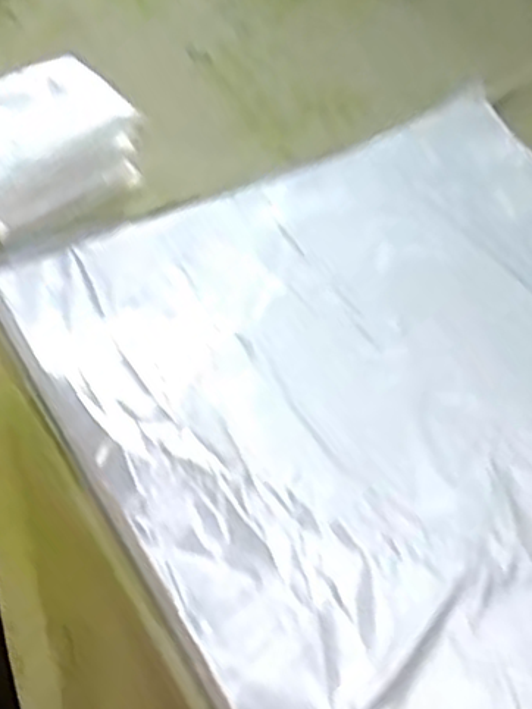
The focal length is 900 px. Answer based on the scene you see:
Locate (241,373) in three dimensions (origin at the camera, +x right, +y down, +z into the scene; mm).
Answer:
(-12, 9, 422)

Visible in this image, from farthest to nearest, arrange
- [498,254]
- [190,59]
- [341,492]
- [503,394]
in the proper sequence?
[190,59]
[498,254]
[503,394]
[341,492]

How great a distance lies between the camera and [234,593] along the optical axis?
0.356m

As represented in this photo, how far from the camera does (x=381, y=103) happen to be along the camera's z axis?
0.552 meters

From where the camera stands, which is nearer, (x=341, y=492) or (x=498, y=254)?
(x=341, y=492)

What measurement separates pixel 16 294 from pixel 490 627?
0.819ft

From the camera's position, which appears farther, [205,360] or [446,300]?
[446,300]

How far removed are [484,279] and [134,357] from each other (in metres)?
0.183

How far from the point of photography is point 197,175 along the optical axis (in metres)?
0.502

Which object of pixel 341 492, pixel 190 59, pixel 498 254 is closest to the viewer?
pixel 341 492

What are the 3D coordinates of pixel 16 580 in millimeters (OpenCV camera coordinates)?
(-115, 105, 400)

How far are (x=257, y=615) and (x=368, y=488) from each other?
0.078 meters

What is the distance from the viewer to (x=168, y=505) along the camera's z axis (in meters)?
0.371

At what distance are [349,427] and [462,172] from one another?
181 millimetres

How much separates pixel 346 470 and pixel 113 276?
0.142 meters

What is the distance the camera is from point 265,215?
46.9cm

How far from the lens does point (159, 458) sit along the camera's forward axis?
38.2cm

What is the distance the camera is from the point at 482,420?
1.390 feet

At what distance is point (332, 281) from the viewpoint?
0.458m

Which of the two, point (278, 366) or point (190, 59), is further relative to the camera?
point (190, 59)

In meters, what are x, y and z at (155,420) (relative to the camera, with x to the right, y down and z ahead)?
(-0.048, 0.029, 0.390)

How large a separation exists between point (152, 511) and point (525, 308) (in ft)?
0.710

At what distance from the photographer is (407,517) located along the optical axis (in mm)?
389
